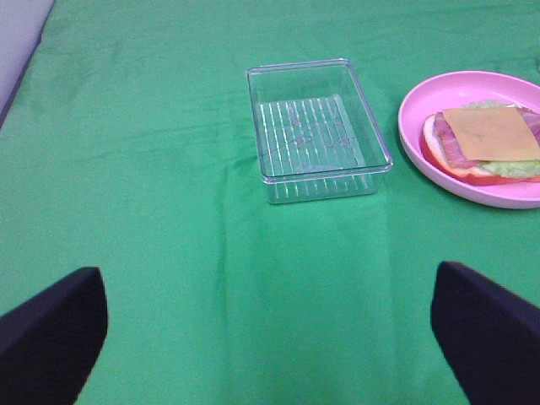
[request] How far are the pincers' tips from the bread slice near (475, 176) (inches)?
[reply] 15.2
